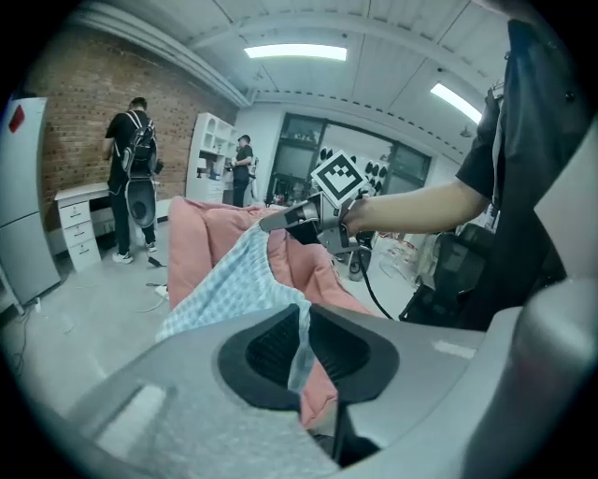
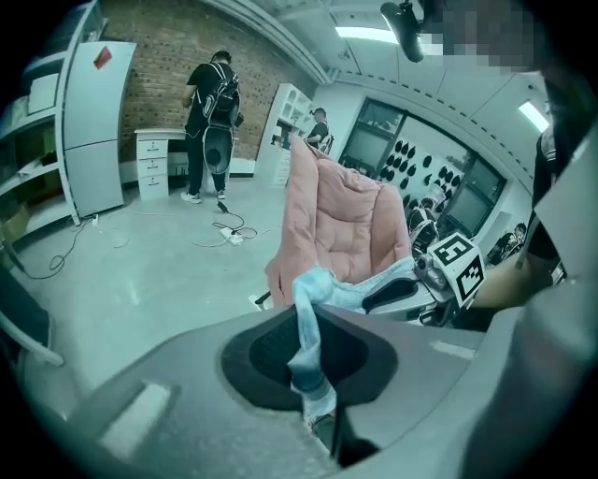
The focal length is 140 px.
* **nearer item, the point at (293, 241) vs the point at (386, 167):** the point at (293, 241)
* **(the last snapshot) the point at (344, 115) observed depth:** 2.41 m
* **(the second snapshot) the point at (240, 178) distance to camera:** 2.47 m
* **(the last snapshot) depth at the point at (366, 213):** 0.63 m
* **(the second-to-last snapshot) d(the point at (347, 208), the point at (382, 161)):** 3.35 m
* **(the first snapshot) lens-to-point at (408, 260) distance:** 2.33 m
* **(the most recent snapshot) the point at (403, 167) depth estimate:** 2.37 m
